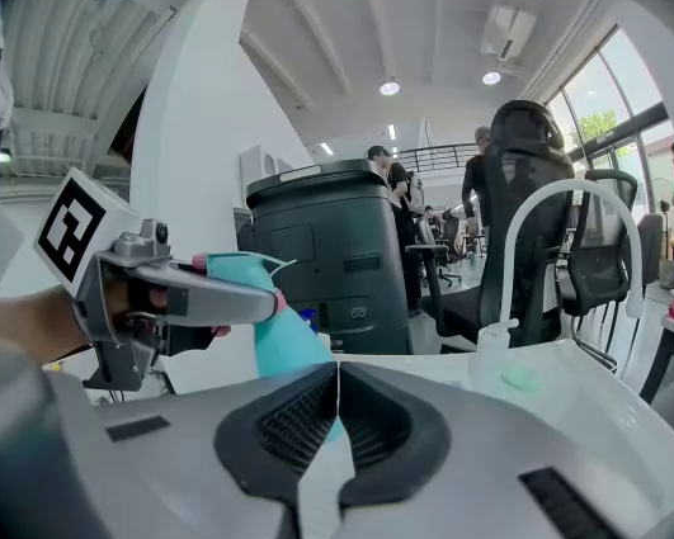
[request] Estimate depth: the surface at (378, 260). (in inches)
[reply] 23 in, roughly.
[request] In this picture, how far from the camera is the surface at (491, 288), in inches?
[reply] That's 19 in.
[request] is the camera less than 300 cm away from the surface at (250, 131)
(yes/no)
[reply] yes
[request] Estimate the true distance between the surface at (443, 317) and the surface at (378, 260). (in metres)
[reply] They're about 0.38 m apart.
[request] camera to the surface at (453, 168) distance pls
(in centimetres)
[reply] Approximately 437 cm.
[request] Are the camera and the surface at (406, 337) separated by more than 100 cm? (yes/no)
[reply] no
